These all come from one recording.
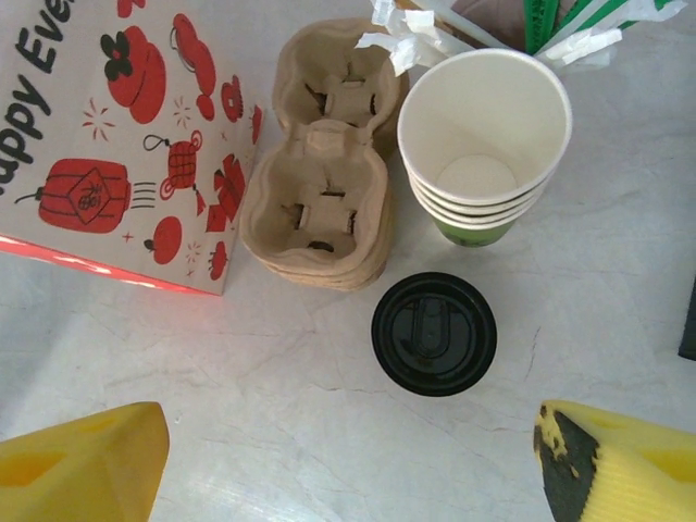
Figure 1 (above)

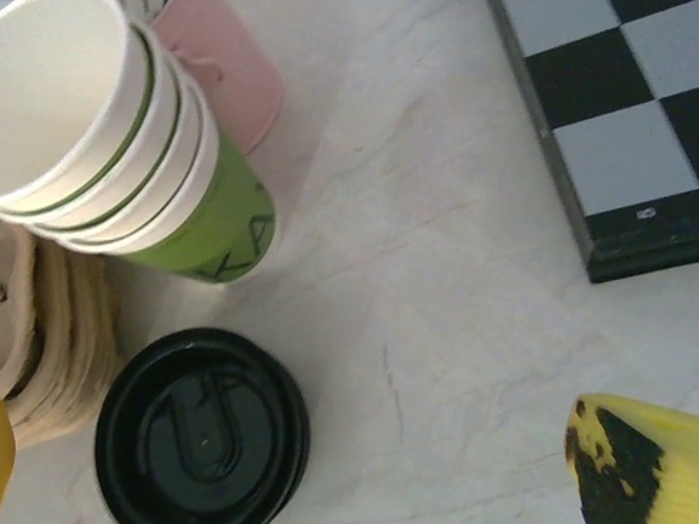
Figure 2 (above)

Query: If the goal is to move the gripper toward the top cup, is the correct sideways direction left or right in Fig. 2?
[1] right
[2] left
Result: 2
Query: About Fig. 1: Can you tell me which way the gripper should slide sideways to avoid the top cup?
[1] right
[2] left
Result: 2
